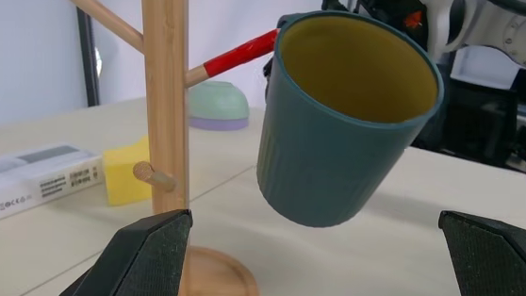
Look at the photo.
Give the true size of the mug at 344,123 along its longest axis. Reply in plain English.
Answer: I make the mug at 344,123 about 121 millimeters.
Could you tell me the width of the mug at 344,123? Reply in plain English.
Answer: Roughly 77 millimeters.
